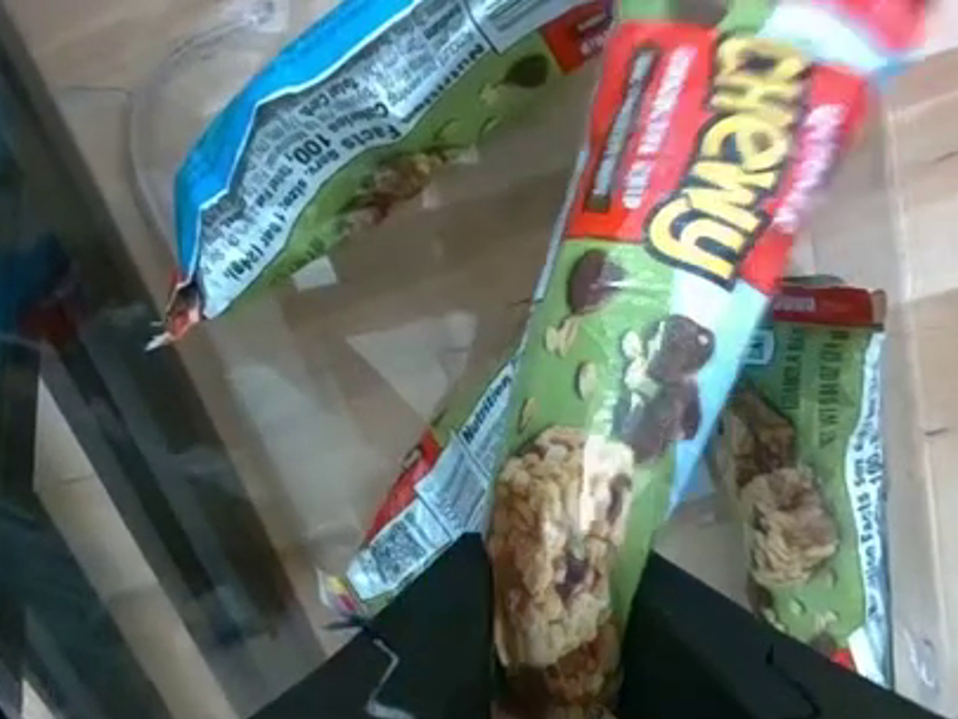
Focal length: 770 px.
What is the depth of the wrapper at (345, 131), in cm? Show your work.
Actual span ≈ 3.2 cm
Edges: (282, 50), (400, 200)
Span in pixels = sqrt((400 - 282)^2 + (200 - 50)^2) = 191 px
Distance from the camera = focal length * actual span / span in pixels = 770 * 3.2 / 191 = 12.9 cm
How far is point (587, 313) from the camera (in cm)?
8.6
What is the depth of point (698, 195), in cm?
8.3
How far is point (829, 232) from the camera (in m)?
0.151
